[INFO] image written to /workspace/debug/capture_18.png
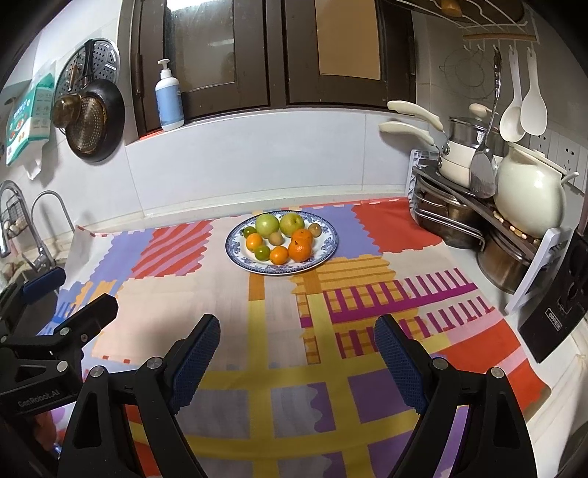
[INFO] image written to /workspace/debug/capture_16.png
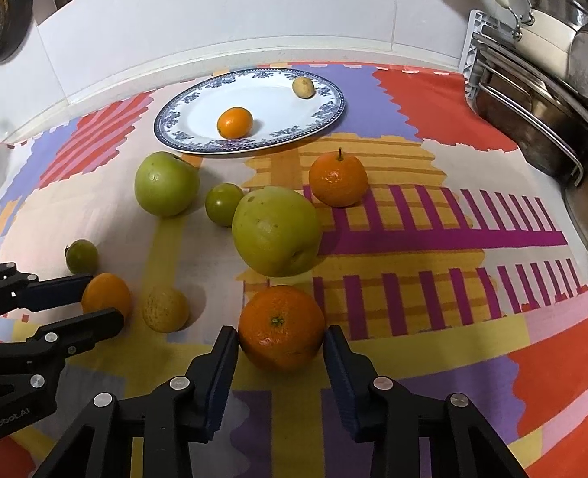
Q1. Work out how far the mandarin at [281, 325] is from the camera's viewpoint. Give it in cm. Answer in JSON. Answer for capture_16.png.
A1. {"result_cm": 10.8}

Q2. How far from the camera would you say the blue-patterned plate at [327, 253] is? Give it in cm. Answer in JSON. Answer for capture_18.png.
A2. {"result_cm": 39.9}

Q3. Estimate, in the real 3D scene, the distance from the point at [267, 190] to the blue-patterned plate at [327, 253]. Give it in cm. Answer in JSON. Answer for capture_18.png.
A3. {"result_cm": 23.4}

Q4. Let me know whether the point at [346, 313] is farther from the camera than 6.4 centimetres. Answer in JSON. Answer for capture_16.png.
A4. {"result": true}

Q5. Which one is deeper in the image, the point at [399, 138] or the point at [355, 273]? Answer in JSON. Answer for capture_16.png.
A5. {"result": "point at [399, 138]"}

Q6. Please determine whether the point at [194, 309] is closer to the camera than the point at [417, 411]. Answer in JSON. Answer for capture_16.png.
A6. {"result": false}

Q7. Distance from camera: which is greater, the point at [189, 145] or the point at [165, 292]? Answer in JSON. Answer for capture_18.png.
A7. {"result": "point at [189, 145]"}

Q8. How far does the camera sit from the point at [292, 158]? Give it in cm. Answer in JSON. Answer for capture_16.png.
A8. {"result_cm": 22.5}

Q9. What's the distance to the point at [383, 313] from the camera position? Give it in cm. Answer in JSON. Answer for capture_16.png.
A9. {"result_cm": 14.4}

